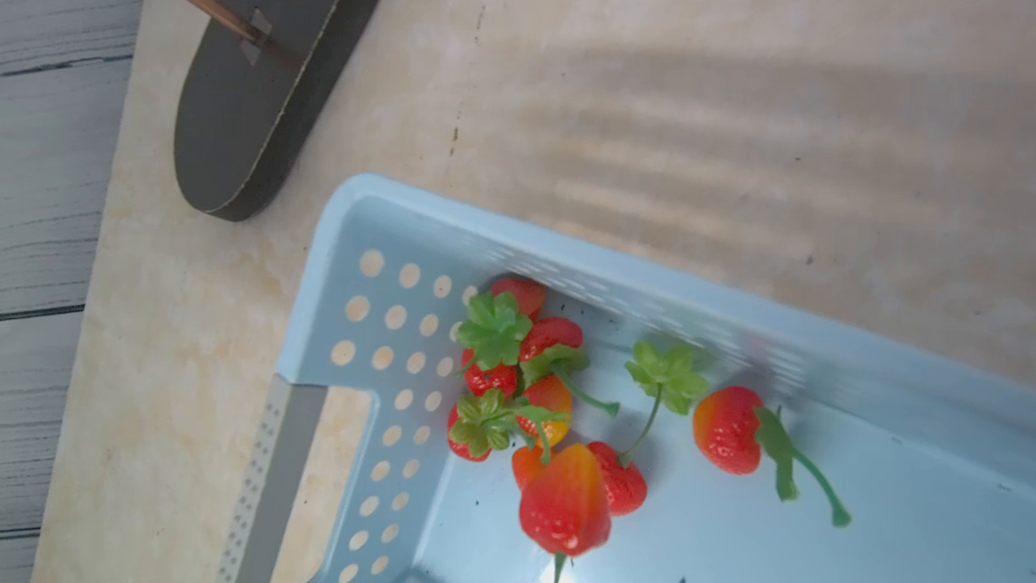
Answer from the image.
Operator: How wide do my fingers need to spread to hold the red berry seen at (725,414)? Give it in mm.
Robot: 19 millimetres
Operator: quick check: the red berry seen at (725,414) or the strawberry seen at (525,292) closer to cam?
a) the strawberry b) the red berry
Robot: b)
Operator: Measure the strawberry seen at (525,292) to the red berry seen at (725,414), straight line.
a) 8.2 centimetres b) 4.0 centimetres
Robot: a)
